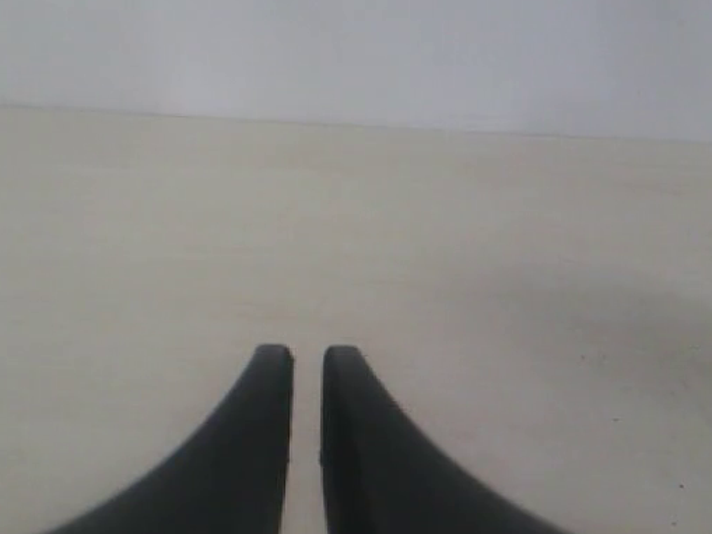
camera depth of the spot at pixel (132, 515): 6.4 cm
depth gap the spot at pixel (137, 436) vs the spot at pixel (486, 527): 27.9 cm
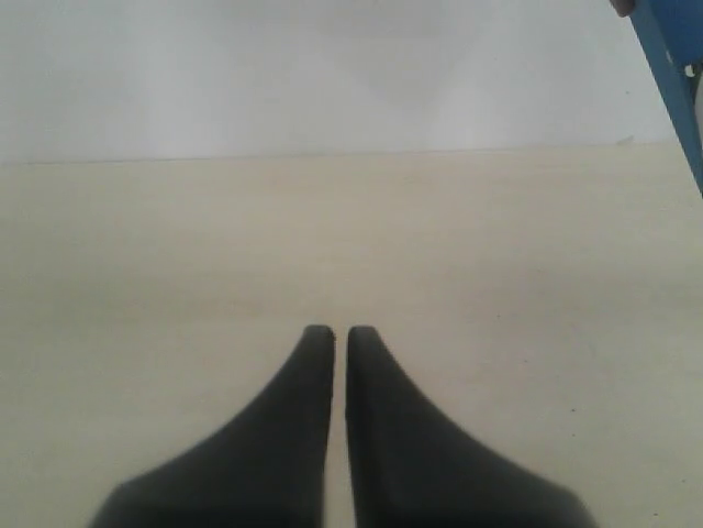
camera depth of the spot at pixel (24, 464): 31.4 cm
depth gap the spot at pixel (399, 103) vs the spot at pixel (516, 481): 58.2 cm
